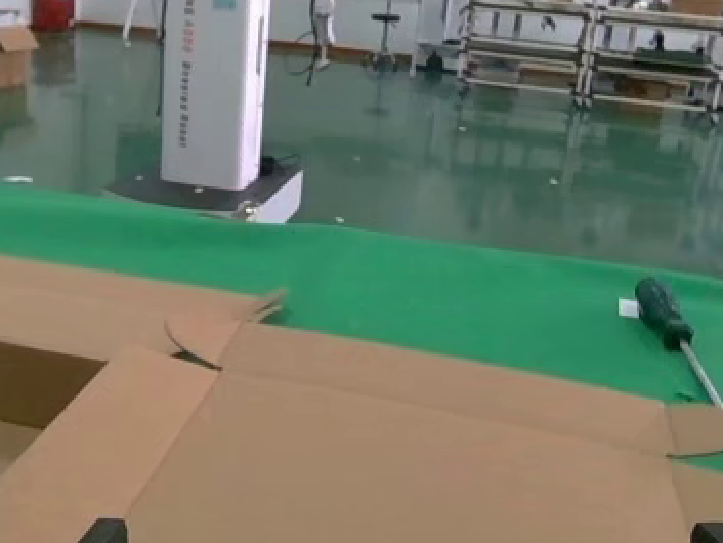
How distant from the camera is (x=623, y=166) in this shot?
14.748 feet

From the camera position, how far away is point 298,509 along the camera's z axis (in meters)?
0.374

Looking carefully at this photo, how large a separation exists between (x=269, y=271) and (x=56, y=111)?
4.282 meters

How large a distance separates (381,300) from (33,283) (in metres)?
0.291

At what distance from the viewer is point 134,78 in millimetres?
5529

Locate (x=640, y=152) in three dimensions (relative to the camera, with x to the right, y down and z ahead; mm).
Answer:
(1680, -720, 4825)

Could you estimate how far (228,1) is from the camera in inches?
92.81

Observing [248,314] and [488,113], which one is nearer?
[248,314]

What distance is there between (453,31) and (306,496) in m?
6.182

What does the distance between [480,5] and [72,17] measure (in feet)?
11.430

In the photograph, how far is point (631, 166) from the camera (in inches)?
177.71

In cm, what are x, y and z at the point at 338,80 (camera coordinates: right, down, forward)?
(-17.1, -143.7, 596.4)

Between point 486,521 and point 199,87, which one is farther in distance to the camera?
point 199,87

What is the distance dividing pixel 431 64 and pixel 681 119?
1.958m

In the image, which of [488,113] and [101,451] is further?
[488,113]

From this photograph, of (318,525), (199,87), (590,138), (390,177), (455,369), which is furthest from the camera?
(590,138)

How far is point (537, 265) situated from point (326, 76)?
5.432 meters

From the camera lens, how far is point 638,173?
4.384 meters

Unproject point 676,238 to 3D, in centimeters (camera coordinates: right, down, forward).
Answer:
(135.4, -14.4, 346.2)

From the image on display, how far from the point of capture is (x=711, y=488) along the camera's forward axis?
0.435 meters

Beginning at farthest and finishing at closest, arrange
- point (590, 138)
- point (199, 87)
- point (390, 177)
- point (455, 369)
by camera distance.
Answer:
1. point (590, 138)
2. point (390, 177)
3. point (199, 87)
4. point (455, 369)

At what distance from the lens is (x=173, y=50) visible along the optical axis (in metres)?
2.422

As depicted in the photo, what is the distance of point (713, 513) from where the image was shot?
1.348 ft
